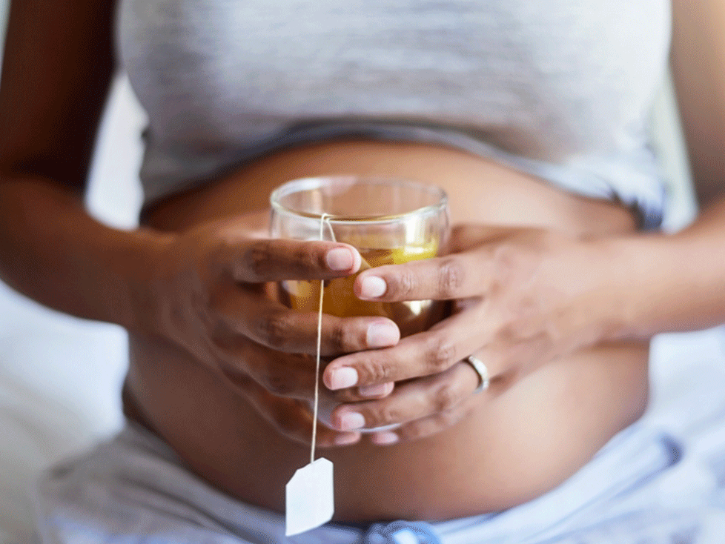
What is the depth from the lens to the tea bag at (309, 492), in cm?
43.8
